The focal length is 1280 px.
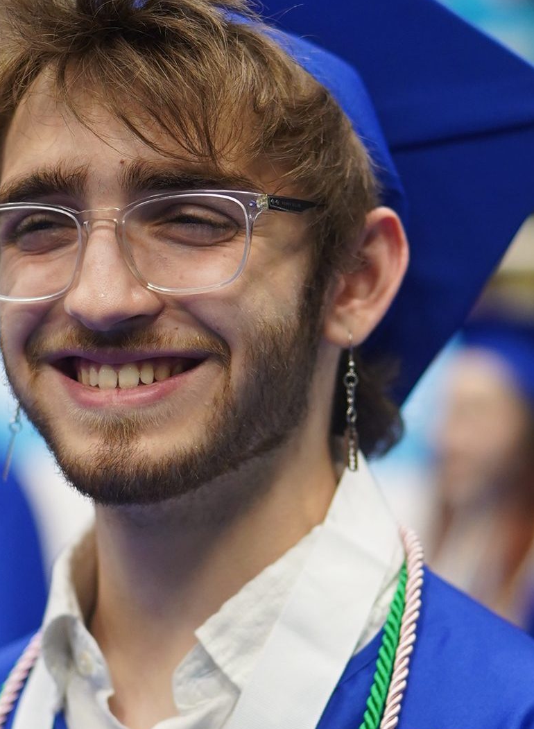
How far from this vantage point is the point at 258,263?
4.98ft

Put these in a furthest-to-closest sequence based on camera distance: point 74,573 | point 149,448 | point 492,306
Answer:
point 492,306 > point 74,573 > point 149,448

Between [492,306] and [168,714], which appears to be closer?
[168,714]

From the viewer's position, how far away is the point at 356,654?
1.51 meters

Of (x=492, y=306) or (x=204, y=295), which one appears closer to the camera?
(x=204, y=295)

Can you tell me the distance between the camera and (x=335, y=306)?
1.66 meters

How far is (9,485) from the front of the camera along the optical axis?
3.44m

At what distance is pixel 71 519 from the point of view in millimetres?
4695

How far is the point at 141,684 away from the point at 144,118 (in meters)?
0.70

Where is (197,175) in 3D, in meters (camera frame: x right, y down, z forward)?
(-0.08, -0.22, 1.49)

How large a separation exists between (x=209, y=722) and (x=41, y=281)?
0.56 meters

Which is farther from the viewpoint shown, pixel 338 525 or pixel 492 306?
pixel 492 306

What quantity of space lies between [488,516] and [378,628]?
2670mm

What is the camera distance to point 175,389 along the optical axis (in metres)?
1.47

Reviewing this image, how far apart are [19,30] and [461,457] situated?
2.79 metres

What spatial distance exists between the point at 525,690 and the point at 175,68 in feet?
2.65

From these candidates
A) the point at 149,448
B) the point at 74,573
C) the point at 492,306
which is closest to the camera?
the point at 149,448

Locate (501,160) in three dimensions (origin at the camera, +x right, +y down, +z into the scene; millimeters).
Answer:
(328, -286, 1798)

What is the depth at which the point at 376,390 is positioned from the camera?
1831 millimetres

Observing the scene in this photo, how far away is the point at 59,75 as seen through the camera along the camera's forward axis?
154cm

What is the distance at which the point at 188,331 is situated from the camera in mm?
1466

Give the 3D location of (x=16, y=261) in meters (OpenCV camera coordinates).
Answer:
(-0.31, -0.13, 1.59)

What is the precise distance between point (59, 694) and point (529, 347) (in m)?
3.29
